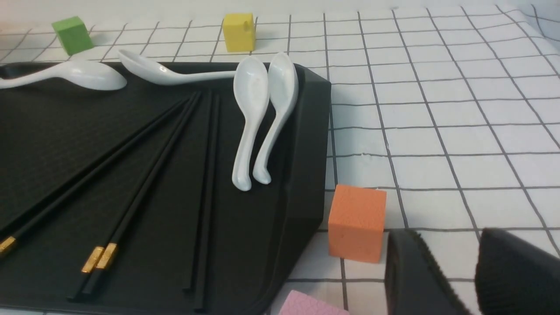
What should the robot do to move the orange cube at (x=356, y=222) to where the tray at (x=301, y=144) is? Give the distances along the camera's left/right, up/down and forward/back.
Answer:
left 0.034 m, up 0.058 m, forward 0.085 m
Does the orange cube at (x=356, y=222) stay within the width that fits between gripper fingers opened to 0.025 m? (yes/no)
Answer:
no
